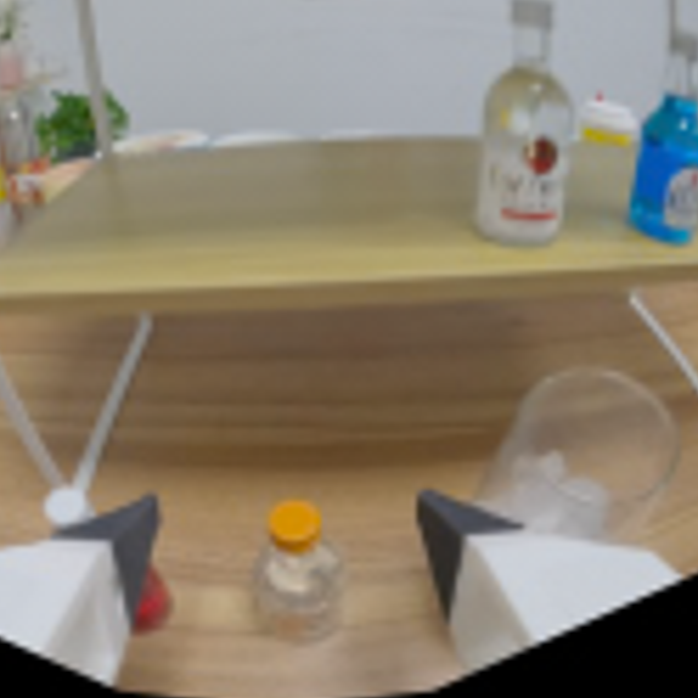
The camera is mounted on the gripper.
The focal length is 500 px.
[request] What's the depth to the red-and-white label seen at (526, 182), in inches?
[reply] 6.7 in
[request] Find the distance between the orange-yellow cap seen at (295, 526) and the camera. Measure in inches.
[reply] 6.4 in
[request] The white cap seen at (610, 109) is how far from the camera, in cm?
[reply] 55.6 cm
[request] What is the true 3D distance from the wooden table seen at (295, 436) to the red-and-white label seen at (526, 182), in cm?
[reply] 21.8 cm
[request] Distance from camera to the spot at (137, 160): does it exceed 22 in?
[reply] no
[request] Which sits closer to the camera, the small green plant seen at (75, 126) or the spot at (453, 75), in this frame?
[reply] the small green plant seen at (75, 126)
